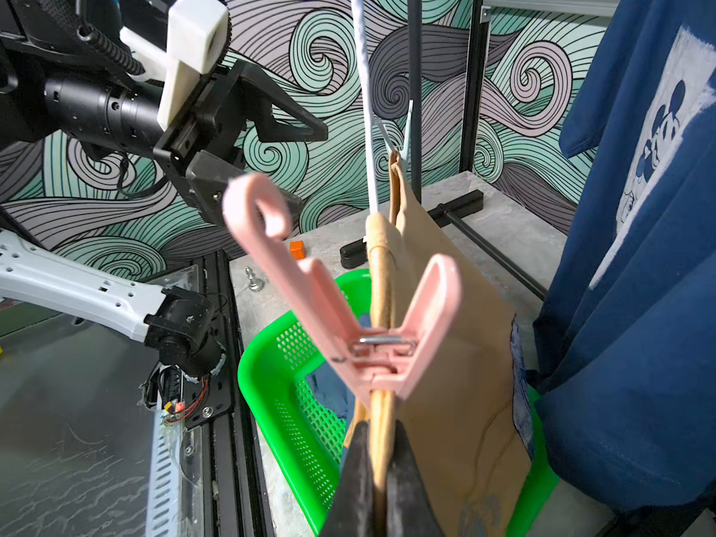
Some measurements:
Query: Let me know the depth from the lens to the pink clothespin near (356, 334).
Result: Approximately 3.2 inches.
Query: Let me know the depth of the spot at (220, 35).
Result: Approximately 7.4 inches.
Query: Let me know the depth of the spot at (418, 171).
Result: Approximately 24.2 inches.
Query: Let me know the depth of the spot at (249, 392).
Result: Approximately 15.7 inches.
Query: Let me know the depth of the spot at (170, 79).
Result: Approximately 7.8 inches.
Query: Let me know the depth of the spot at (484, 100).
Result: Approximately 30.5 inches.
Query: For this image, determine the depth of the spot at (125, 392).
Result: Approximately 21.2 inches.
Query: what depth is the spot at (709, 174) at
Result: Approximately 5.7 inches.
